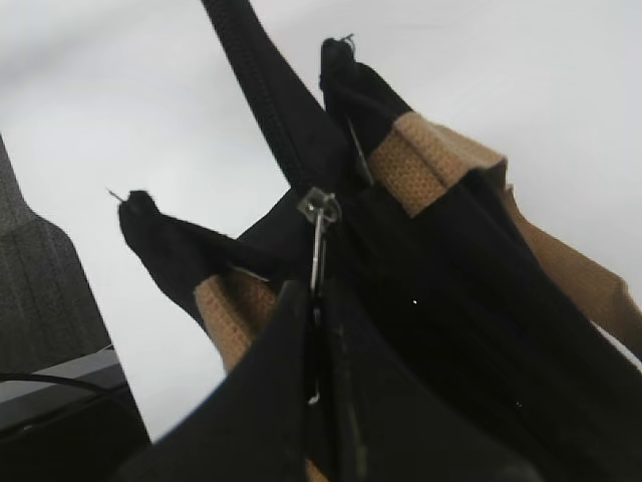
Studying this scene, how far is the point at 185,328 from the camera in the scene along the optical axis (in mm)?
332

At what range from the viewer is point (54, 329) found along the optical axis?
1179 millimetres

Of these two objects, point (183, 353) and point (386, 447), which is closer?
point (386, 447)

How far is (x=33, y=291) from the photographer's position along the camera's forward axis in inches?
47.84

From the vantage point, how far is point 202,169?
0.36 metres

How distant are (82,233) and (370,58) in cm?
24.9

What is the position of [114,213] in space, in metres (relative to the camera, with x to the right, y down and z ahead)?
(-0.155, -0.007, 0.368)

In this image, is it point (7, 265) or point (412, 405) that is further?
point (7, 265)

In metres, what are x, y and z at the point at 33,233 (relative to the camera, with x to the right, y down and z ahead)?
(-0.735, 0.027, 1.260)

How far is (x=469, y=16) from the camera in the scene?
359 mm

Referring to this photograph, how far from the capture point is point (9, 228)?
127.7cm

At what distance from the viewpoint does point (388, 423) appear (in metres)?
0.07

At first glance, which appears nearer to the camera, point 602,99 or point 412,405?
point 412,405

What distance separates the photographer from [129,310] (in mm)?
342

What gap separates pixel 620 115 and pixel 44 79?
0.44m

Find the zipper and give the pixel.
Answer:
[317,216]

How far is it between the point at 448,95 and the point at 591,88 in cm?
9.1
